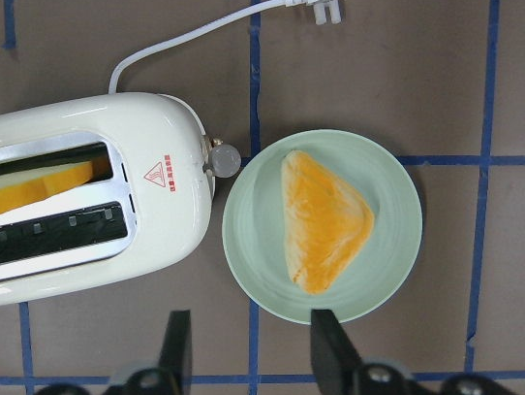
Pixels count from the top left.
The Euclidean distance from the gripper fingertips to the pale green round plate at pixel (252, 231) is 30.3 centimeters.
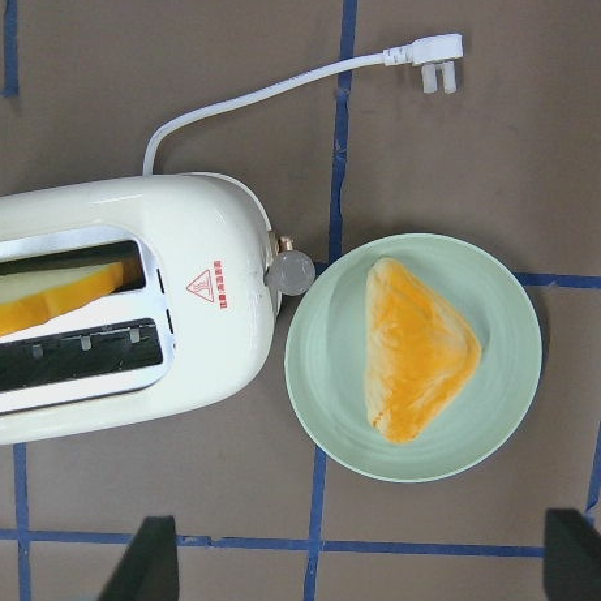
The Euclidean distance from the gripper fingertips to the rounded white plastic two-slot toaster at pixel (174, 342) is 18.6 centimeters.
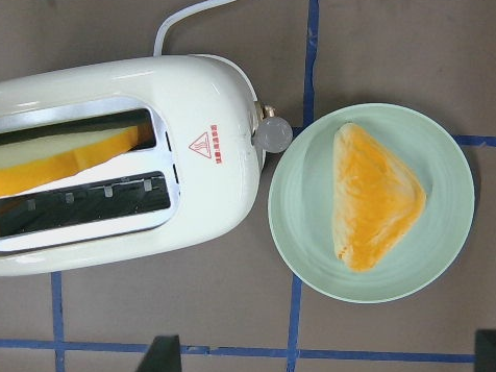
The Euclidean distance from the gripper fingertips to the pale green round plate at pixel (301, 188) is 31.8 centimeters.
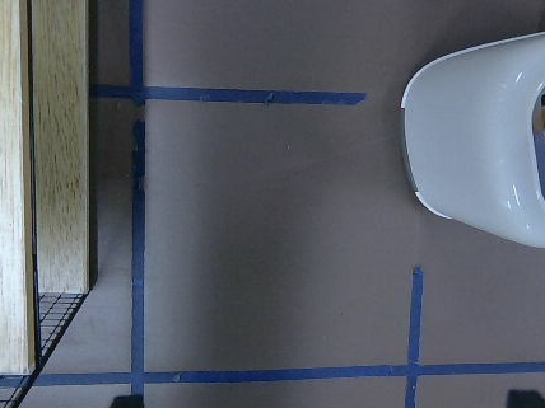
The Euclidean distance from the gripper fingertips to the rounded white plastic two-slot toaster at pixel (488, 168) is 23.8 centimeters.
